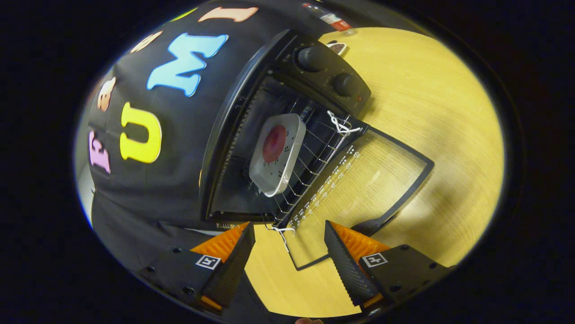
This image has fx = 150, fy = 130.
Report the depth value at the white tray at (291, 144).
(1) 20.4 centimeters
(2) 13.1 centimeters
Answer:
1
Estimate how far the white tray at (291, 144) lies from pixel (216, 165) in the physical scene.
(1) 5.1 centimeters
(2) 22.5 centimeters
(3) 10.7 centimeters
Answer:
3
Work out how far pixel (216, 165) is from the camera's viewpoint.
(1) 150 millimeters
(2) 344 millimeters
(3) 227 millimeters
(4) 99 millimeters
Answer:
1
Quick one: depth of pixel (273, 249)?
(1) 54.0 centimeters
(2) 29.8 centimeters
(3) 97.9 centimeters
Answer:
2
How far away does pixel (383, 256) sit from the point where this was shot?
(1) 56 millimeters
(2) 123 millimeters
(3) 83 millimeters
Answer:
1
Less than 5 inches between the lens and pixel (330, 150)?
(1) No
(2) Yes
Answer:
1
